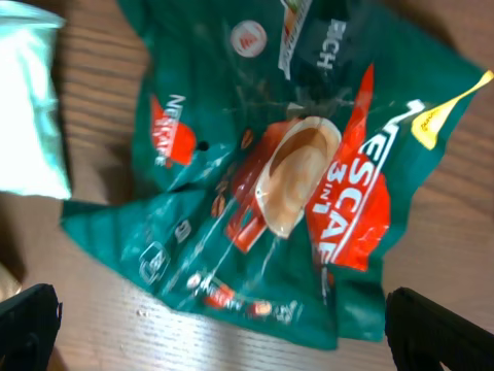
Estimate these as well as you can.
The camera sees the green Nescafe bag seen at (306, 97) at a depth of 149 millimetres.
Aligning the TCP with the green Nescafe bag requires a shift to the right.
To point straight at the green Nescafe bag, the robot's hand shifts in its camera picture up.
